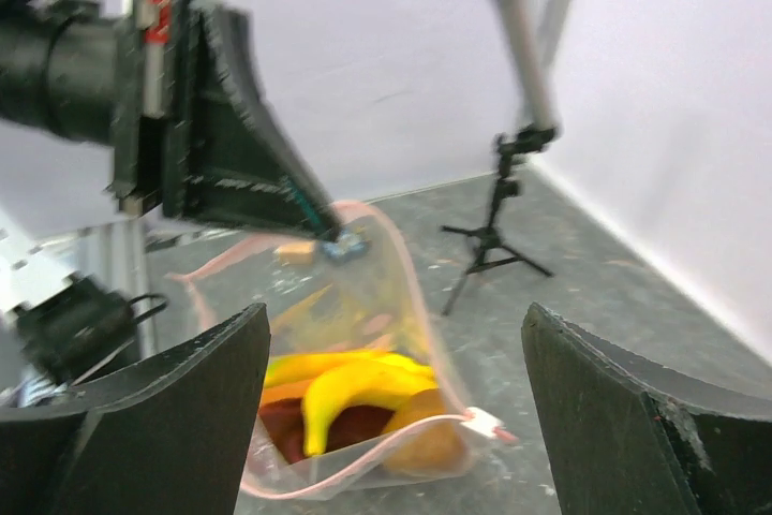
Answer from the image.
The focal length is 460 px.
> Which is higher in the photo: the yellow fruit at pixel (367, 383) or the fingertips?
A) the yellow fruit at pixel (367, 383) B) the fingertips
B
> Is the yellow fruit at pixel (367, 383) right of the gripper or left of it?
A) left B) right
A
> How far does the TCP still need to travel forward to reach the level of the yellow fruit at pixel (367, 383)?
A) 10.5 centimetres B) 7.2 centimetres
B
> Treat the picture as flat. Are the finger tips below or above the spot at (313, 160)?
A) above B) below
B
